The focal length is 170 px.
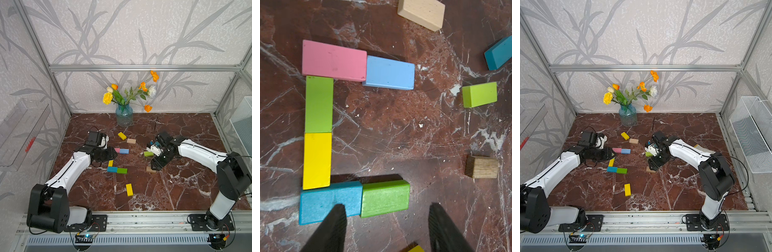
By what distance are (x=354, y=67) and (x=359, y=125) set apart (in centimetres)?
6.0

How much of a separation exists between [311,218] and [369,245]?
0.282 ft

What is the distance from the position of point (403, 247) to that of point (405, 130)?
5.70 inches

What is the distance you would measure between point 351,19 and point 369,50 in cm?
3.5

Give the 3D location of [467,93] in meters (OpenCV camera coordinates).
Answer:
(0.120, -0.045, 0.253)

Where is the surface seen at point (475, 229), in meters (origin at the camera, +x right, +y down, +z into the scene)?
(0.150, 0.162, 0.300)

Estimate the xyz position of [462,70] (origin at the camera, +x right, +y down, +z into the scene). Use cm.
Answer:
(11.6, -7.9, 25.7)

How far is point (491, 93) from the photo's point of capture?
268 mm

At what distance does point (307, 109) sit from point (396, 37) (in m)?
0.130

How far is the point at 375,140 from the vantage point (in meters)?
0.208

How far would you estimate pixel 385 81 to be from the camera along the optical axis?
0.621 feet

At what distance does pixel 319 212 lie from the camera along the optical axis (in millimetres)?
173

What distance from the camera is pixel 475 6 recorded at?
10.14 inches

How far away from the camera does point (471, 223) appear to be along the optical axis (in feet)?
0.964

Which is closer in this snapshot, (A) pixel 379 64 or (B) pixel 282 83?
(B) pixel 282 83

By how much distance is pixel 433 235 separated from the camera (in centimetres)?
9.0

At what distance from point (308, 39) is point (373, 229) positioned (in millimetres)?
212

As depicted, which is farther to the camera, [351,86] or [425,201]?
[425,201]

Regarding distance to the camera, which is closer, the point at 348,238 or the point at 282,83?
the point at 282,83

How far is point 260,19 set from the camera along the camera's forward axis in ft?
0.488

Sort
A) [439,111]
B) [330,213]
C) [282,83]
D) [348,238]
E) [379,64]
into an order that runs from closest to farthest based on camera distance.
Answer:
[330,213]
[282,83]
[379,64]
[348,238]
[439,111]

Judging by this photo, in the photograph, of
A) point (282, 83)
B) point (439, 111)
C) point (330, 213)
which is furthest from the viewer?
point (439, 111)

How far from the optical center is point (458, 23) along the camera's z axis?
0.805 feet
